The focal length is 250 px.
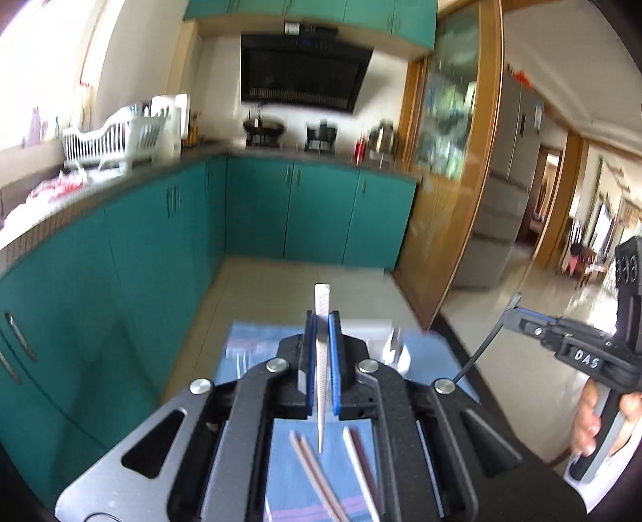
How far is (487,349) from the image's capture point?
123.4cm

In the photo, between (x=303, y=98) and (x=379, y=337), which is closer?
(x=379, y=337)

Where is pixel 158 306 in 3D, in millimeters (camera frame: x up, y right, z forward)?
(-180, -566, 710)

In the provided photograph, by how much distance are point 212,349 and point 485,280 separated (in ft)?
6.980

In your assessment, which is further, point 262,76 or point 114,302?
point 262,76

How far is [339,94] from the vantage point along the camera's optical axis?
1.583 metres

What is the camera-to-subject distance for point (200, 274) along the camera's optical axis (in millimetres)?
1168

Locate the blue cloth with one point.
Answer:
(289,473)

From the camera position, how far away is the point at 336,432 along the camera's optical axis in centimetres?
34.3

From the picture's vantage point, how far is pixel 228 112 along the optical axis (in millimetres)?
1647

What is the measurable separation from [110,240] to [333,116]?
183.7 cm

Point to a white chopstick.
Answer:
(322, 361)

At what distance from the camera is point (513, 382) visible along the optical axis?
0.986 m

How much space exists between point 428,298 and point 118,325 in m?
1.491

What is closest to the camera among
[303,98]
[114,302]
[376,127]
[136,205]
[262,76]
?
[114,302]

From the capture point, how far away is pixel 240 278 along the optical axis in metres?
1.532

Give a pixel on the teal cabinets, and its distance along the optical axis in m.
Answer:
(257, 209), 1.558 m

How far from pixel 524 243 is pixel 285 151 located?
4731mm

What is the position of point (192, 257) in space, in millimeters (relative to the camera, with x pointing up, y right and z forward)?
(-13, -595, 1034)

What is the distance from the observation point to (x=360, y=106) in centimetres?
176.1
